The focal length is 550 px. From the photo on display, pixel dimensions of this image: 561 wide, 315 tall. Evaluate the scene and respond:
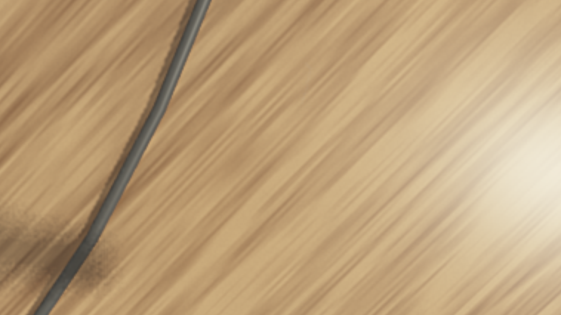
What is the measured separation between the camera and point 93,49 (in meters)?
0.16

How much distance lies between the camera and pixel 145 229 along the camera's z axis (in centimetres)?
16.9

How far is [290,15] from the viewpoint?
168 mm

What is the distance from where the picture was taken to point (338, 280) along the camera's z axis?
17.9 cm

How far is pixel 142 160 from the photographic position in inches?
6.58

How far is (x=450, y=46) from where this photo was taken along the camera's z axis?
175mm

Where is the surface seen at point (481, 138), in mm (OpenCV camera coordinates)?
(63, -6, 180)

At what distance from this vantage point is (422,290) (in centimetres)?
18.3

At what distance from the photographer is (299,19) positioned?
0.553 feet

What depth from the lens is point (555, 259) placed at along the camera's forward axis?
0.616 ft
